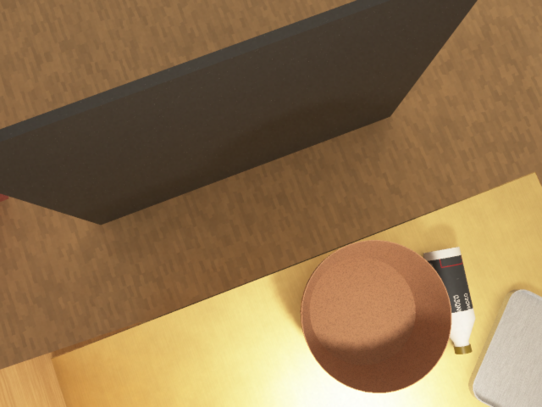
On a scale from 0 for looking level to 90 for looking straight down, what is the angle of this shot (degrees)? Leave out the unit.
82
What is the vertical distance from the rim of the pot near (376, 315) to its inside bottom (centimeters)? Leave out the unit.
14
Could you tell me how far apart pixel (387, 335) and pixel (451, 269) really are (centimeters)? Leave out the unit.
17
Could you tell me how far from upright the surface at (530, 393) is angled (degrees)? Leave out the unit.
90
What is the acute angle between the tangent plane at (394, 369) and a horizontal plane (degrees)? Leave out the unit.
76
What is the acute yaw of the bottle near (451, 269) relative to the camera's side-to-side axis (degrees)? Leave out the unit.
80
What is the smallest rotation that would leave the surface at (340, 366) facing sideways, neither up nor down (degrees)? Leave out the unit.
16
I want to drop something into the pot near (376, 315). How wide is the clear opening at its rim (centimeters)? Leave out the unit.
24
